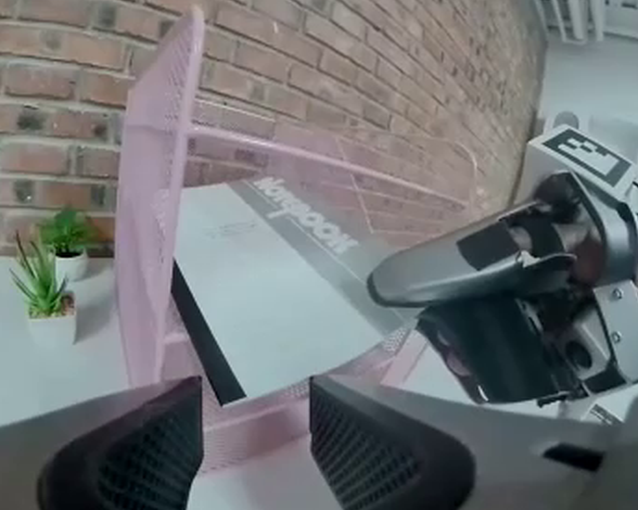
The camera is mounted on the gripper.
Please tell me the depth of the point at (466, 369) as seen from the camera.
(A) 43.1 cm
(B) 25.4 cm
(C) 73.1 cm
(D) 14.9 cm

D

Please tell me the depth of the point at (63, 160) as seen from the camera.
(A) 93.6 cm
(B) 29.6 cm
(C) 52.7 cm
(D) 166.3 cm

B

Please tell me the depth of the point at (49, 106) as seen from the camera.
(A) 25.1 cm
(B) 11.6 cm

A

Please tell me the depth of the point at (470, 80) as seen from the camera.
(A) 380.7 cm
(B) 98.2 cm
(C) 193.3 cm

B

Please tell me the depth of the point at (169, 130) as seen from the camera.
(A) 11.1 cm
(B) 4.0 cm
(C) 7.9 cm
(D) 5.6 cm

C

